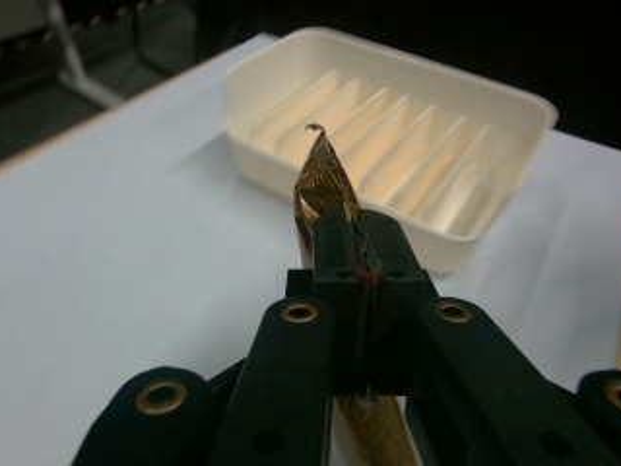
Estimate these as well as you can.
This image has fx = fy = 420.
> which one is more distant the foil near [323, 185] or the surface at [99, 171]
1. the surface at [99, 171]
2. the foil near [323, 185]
1
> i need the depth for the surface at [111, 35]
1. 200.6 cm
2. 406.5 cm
1
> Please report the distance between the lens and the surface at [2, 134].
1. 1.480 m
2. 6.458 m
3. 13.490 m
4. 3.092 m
1
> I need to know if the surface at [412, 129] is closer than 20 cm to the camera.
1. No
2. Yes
1
